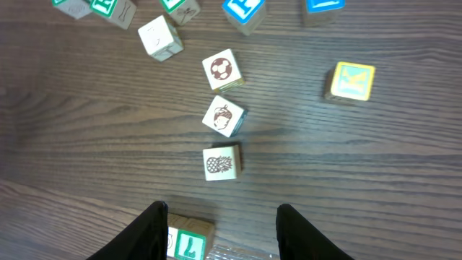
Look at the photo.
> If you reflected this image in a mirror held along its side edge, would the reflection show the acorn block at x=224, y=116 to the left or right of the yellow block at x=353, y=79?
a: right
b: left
a
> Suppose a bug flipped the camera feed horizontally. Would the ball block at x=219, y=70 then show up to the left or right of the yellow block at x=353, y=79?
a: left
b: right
b
